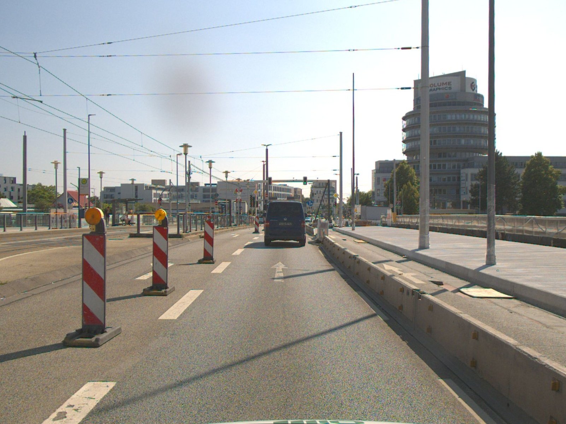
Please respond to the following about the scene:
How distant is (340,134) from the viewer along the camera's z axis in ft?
199

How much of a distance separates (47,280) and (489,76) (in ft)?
38.0

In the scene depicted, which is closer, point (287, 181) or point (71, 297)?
point (71, 297)

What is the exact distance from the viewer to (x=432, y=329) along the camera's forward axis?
6.64 meters

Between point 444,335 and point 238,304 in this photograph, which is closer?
point 444,335

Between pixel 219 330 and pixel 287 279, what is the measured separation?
18.7 ft

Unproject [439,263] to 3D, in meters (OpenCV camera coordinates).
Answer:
(4.71, 1.48, 17.17)

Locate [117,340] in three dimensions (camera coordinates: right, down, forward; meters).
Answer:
(-1.93, 1.43, 6.69)

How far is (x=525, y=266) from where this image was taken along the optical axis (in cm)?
1401

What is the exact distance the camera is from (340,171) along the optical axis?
60.9 meters

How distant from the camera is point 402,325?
784 cm

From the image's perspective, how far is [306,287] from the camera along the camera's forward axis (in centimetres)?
1166

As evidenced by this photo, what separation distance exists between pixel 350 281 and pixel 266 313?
453cm

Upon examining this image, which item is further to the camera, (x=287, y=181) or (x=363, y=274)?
(x=287, y=181)

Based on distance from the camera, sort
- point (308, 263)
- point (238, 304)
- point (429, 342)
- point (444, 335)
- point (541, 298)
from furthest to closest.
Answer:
point (308, 263) → point (541, 298) → point (238, 304) → point (429, 342) → point (444, 335)

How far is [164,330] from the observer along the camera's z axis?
715cm

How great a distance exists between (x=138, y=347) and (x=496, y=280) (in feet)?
28.8

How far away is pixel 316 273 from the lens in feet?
47.1

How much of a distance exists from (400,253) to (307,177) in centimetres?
5314

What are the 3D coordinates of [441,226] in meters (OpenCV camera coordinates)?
(10.89, 0.95, 39.19)

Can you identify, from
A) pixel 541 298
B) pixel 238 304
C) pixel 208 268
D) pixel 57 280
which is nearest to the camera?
pixel 238 304

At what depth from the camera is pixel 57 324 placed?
7.54 m

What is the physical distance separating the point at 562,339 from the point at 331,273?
7713 mm
